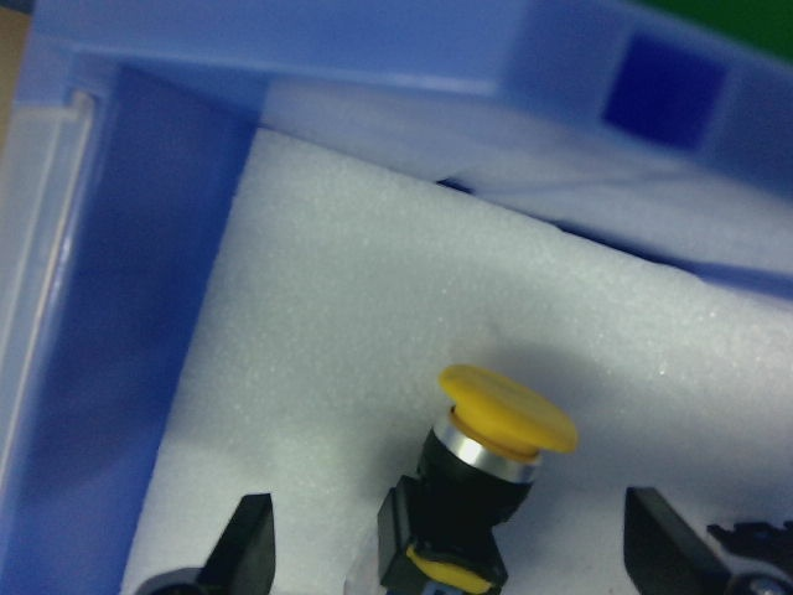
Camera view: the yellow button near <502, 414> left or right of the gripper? right
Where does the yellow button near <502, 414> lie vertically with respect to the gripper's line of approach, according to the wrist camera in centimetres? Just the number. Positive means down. -3
